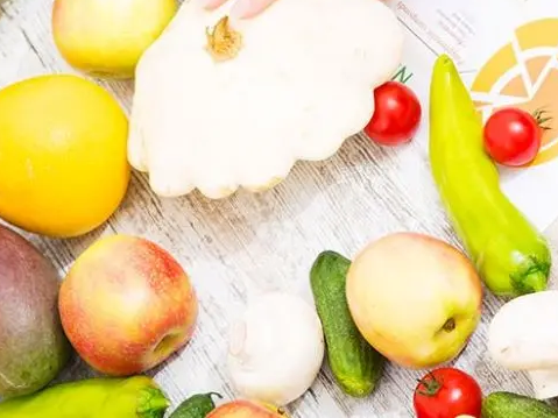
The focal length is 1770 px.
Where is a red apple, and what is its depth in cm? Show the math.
Position in the image: (127, 305)
Edges: (119, 235), (134, 374)
Span in the image = sqrt((134 - 119)^2 + (374 - 235)^2) = 140 px
Physical span: about 8.6 cm
Depth = focal length * physical span / span in the image = 1770 * 8.6 / 140 = 108.7 cm
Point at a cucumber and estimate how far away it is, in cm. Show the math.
Position in the image: (343, 328)
Edges: (320, 253), (364, 396)
Span in the image = sqrt((364 - 320)^2 + (396 - 253)^2) = 150 px
Physical span: about 9.3 cm
Depth = focal length * physical span / span in the image = 1770 * 9.3 / 150 = 109.7 cm
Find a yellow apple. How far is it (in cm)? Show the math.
Position in the image: (414, 298)
Edges: (362, 250), (464, 346)
Span in the image = sqrt((464 - 362)^2 + (346 - 250)^2) = 140 px
Physical span: about 8.4 cm
Depth = focal length * physical span / span in the image = 1770 * 8.4 / 140 = 106.2 cm
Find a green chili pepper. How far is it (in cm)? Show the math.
Position in the image: (479, 192)
Edges: (435, 64), (521, 295)
Span in the image = sqrt((521 - 435)^2 + (295 - 64)^2) = 246 px
Physical span: about 15.3 cm
Depth = focal length * physical span / span in the image = 1770 * 15.3 / 246 = 110.1 cm
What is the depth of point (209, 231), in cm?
115.3
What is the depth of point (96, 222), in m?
1.138
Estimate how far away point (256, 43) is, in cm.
109.2
